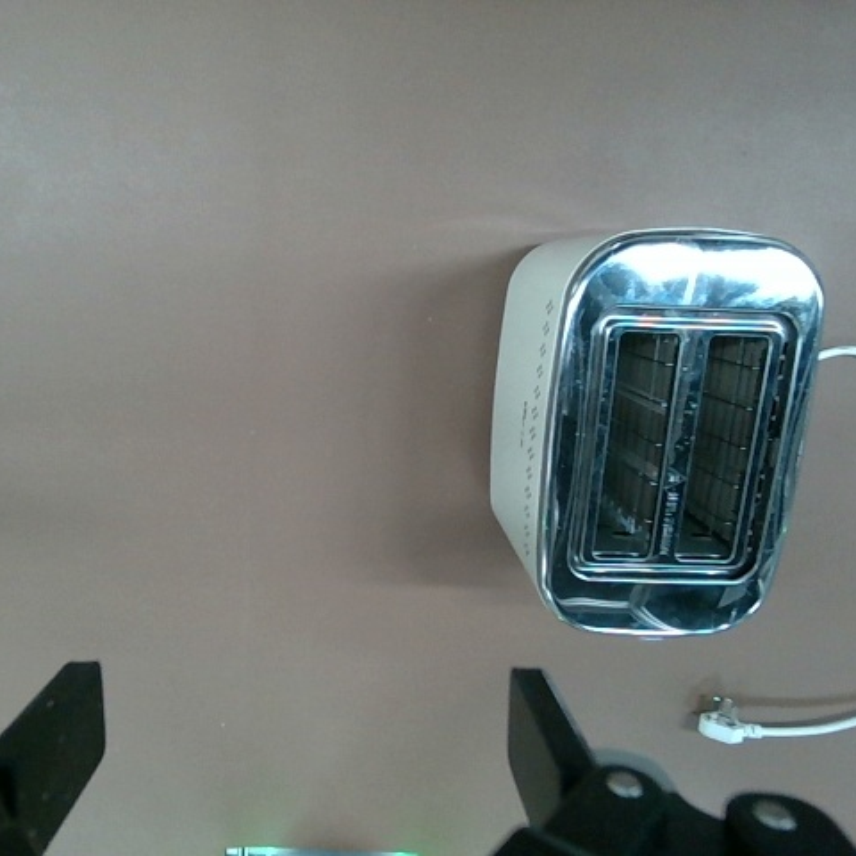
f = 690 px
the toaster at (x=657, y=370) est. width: 205 mm
